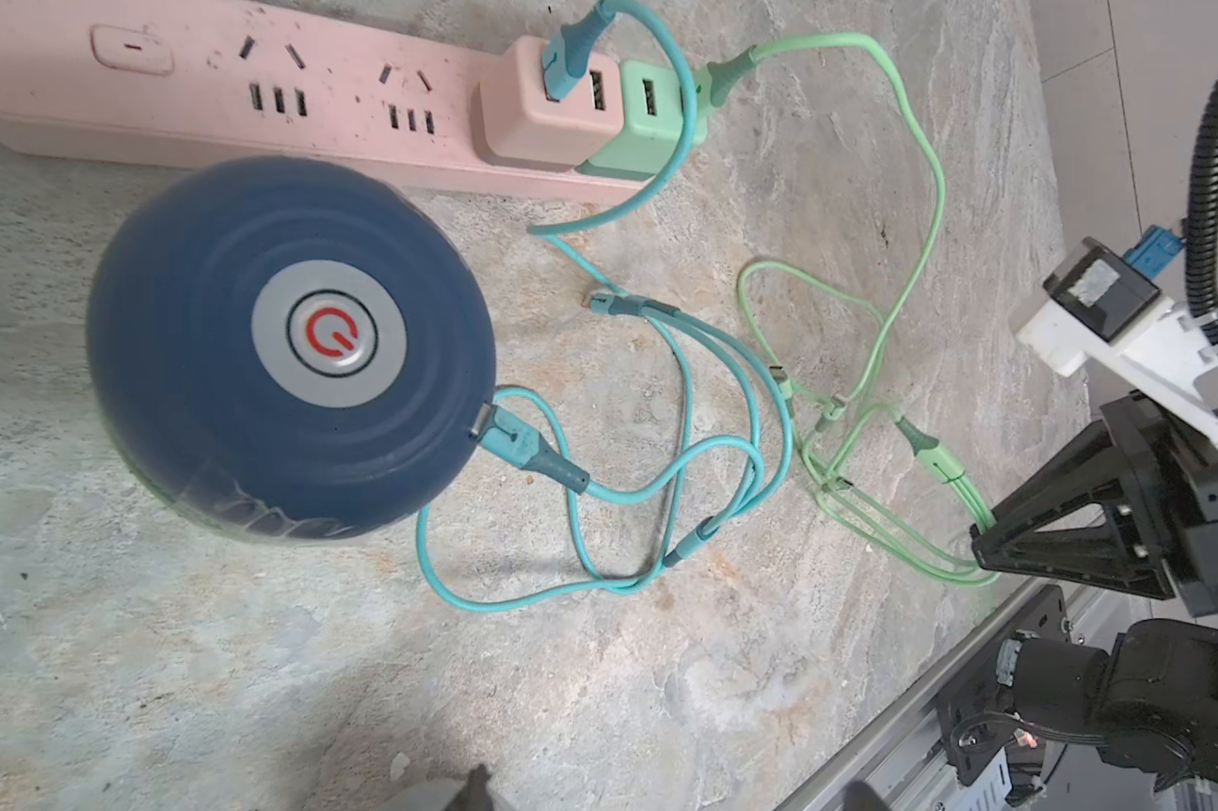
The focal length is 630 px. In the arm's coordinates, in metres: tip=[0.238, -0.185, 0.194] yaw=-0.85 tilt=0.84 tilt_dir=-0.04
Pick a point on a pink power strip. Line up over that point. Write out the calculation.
Pink power strip: at (86, 76)
Going straight down, the gripper lands at: (380, 629)
Gap right in the image ≈ -0.089 m
Gap up in the image ≈ 0.156 m
Image right, in the arm's axes = (cos(yaw), sin(yaw)) = (cos(-0.85), sin(-0.85)) = (0.660, -0.751)
Image up, in the arm's axes = (-sin(yaw), cos(yaw)) = (0.751, 0.660)
Move = gap right × image right + gap up × image up = -0.089 × (0.660, -0.751) + 0.156 × (0.751, 0.660) = (0.058, 0.170) m
Goal = tip + move = (0.238, -0.185) + (0.058, 0.170) = (0.296, -0.015) m
Distance to move = √(0.058² + 0.170²) = 0.180 m
Lined up to begin with (within 0.02 m)? 0.180 ≥ 0.02, so no
